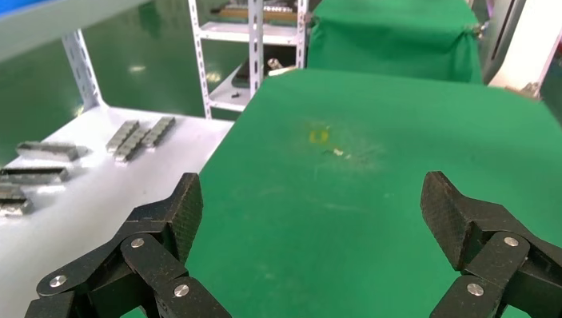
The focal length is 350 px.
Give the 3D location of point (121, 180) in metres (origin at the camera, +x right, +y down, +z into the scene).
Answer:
(-0.327, 0.045, 0.716)

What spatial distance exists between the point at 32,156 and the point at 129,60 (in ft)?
9.015

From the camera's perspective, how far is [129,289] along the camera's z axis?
0.339ft

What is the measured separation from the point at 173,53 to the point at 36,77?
118.1 centimetres

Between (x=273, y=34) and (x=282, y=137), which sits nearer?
(x=282, y=137)

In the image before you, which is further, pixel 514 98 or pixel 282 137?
pixel 514 98

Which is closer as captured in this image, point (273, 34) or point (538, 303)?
point (538, 303)

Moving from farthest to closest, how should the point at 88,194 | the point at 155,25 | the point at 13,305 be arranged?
the point at 155,25, the point at 88,194, the point at 13,305

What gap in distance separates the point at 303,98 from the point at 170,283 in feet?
2.228

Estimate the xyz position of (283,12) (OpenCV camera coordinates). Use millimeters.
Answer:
(11, -658, 1557)

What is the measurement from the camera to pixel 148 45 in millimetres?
3502

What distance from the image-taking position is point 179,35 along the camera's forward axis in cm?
377.0

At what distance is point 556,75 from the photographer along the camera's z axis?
10.353 feet

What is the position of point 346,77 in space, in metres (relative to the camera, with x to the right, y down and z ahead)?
(0.158, -0.197, 0.834)

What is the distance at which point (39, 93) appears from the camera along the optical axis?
2.805 metres

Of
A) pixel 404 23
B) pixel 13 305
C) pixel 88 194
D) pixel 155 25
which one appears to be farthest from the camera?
pixel 155 25

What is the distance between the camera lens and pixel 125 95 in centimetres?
266.2

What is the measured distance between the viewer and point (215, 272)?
0.397m

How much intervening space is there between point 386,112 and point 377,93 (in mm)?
83

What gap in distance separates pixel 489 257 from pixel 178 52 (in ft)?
11.815

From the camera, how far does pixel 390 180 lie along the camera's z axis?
0.527 metres

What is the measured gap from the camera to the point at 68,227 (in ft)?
2.001

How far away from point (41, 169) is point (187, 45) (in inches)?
120.56
